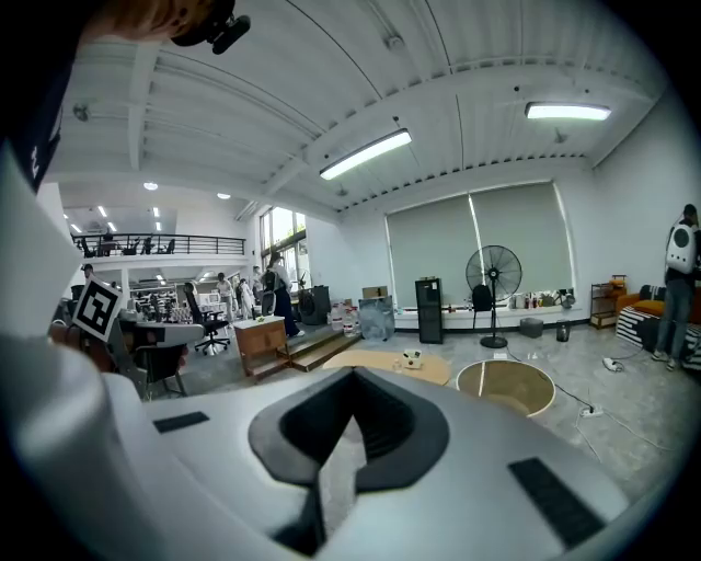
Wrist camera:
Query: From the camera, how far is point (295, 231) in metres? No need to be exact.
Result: 5.6m
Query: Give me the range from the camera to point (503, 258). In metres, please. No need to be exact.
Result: 1.9m
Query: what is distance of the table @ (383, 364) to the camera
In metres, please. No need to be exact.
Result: 1.3m
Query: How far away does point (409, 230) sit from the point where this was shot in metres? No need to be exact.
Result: 3.4m
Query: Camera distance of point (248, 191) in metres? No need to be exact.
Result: 2.1m
